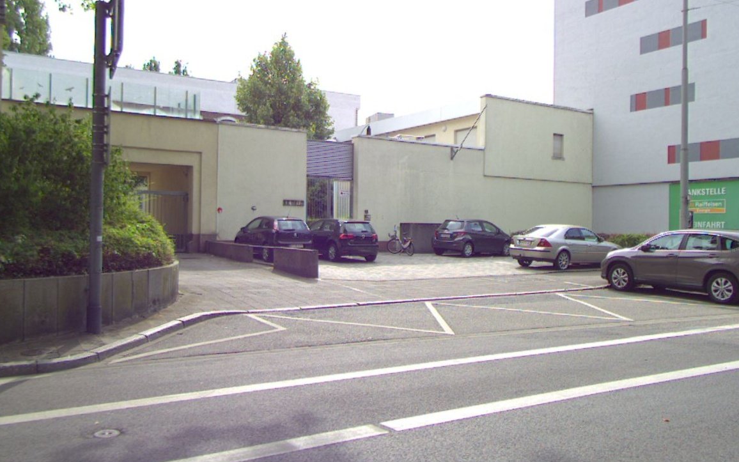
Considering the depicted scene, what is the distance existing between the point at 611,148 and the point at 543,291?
2284cm

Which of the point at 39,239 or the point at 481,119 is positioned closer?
the point at 39,239

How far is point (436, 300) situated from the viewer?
1301cm

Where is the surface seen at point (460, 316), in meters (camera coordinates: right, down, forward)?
(1.54, 1.42, 10.97)

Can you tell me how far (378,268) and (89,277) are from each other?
33.9 feet

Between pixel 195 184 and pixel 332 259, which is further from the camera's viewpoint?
pixel 195 184

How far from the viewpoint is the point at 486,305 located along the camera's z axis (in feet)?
40.9

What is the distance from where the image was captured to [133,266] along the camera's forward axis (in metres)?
9.85

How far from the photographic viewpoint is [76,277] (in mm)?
8616

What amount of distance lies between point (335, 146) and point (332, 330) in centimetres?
1870

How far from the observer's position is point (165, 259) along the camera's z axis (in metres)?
11.0

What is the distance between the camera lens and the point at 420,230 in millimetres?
27279

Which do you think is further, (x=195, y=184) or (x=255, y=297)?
(x=195, y=184)

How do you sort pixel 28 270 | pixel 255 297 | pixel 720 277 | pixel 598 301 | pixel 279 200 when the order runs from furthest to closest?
pixel 279 200
pixel 720 277
pixel 598 301
pixel 255 297
pixel 28 270

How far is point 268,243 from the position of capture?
18.5m

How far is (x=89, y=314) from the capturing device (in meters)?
8.52

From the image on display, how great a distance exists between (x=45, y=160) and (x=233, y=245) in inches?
451

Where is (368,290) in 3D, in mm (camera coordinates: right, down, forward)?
(-38, 1267, 14055)

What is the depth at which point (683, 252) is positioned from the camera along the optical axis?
15.5 metres

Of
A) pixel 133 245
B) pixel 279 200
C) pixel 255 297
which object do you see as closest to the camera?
pixel 133 245

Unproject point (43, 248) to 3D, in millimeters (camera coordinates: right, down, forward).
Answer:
(-4514, 237, 8426)

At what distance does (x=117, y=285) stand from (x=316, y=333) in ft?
10.4

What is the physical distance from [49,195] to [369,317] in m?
5.53
